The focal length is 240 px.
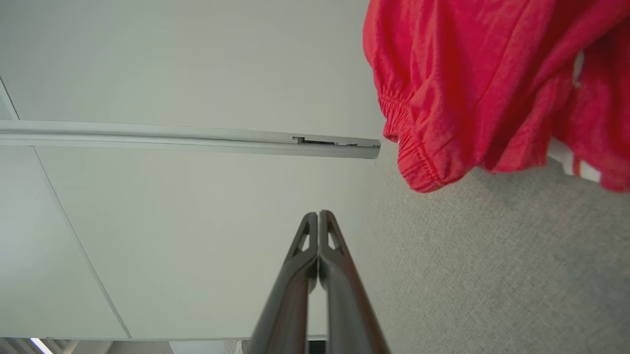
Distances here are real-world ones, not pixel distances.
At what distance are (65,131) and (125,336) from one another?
90.6 centimetres

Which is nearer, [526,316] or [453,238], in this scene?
[526,316]

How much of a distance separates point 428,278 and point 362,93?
1.790 ft

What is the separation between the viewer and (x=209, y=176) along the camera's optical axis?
746 mm

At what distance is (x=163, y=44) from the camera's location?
0.59 m

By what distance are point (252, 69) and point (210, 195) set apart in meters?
0.41

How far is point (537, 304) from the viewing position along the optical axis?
0.391 ft

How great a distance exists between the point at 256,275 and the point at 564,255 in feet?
3.11

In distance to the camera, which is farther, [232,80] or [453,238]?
[232,80]

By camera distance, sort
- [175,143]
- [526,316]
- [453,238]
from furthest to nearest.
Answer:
1. [175,143]
2. [453,238]
3. [526,316]

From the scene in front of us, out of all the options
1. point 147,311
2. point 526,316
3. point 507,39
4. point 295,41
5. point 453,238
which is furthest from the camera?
point 147,311

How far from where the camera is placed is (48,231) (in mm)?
789

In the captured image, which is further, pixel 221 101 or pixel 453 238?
pixel 221 101

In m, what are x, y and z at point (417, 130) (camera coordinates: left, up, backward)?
(-0.060, 0.026, -0.138)

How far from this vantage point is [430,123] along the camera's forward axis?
12.5 cm

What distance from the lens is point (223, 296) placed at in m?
0.97

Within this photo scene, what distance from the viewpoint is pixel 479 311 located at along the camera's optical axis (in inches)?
6.15

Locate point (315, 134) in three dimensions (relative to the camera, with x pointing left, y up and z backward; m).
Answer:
(-0.007, 0.119, -0.708)

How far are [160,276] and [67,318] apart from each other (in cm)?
51.8

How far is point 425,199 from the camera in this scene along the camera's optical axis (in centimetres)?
23.5

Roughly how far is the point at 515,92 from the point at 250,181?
0.72 metres

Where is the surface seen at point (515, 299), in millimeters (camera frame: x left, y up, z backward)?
(-114, -70, -132)

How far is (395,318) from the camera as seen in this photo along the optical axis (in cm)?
27.9
